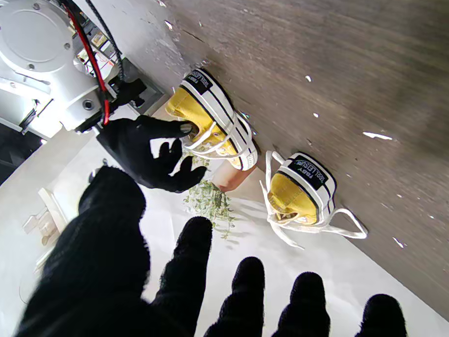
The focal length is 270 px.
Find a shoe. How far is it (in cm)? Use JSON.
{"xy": [199, 105], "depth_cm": 33.9}
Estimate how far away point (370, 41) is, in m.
0.108
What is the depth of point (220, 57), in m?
0.271
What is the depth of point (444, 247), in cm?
21.5
